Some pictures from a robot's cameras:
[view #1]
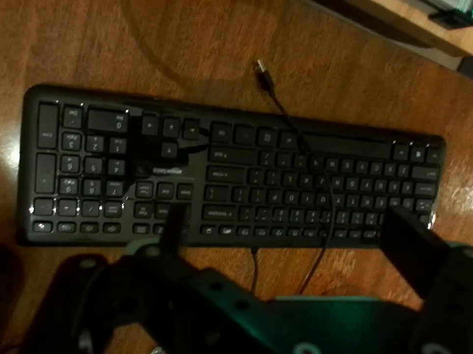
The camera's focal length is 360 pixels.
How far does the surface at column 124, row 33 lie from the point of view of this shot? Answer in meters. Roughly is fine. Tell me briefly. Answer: Looks like 0.31 meters.
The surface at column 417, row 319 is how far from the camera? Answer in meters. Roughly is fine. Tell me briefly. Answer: It's about 0.08 meters away.
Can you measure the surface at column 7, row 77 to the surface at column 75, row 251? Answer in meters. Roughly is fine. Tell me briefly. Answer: My estimate is 0.16 meters.
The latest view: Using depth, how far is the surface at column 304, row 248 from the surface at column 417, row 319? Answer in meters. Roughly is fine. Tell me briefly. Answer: It's about 0.35 meters.
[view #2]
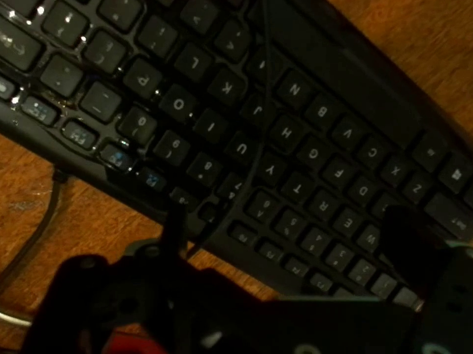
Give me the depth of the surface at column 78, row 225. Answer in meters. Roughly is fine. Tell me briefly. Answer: About 0.19 meters from the camera.
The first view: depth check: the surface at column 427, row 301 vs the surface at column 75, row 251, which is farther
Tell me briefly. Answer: The surface at column 75, row 251, by depth.
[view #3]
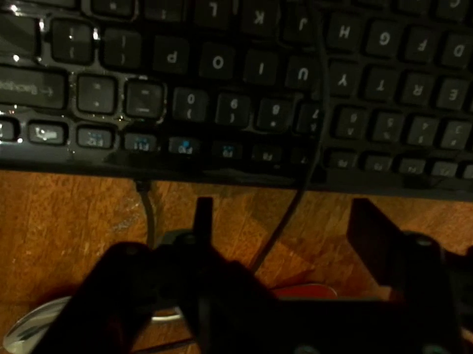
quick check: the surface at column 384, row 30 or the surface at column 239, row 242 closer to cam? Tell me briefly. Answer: Looks like the surface at column 384, row 30.
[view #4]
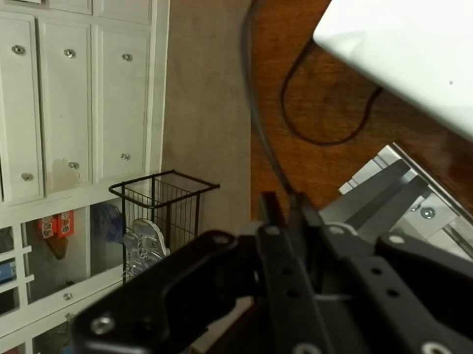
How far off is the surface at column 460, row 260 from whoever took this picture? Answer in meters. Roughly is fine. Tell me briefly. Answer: I'd say 0.12 meters.
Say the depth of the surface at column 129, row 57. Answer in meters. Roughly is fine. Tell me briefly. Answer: About 1.56 meters.
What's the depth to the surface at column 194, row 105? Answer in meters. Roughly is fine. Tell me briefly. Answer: Looks like 1.66 meters.
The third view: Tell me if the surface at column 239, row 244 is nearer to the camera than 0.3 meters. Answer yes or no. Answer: yes
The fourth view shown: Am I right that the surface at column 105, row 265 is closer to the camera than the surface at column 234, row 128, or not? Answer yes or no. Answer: no
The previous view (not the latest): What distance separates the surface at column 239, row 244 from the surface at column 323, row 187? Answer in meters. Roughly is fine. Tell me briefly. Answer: Roughly 0.06 meters.
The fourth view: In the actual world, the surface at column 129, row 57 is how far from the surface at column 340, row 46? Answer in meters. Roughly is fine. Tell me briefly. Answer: Around 1.47 meters, point to point.
